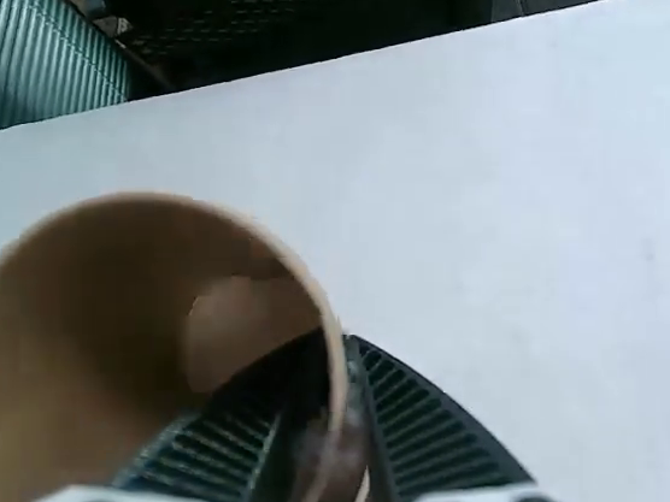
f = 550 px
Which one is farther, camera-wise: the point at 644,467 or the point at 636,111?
In this photo, of the point at 644,467 and the point at 636,111, the more distant one is the point at 636,111.

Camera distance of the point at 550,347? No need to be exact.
In camera coordinates, the point at 550,347 has a depth of 32 centimetres.

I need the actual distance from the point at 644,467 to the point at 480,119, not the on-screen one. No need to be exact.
From the point at 644,467 to the point at 480,119 it is 23 centimetres.

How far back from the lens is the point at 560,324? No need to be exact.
The camera's distance to the point at 560,324 comes out to 33 centimetres.

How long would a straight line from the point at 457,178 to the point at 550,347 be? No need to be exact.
Measured point to point, the point at 457,178 and the point at 550,347 are 12 centimetres apart.

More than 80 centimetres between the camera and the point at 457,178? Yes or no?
no

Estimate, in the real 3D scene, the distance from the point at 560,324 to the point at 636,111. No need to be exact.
The 3D distance between the point at 560,324 and the point at 636,111 comes to 14 centimetres.

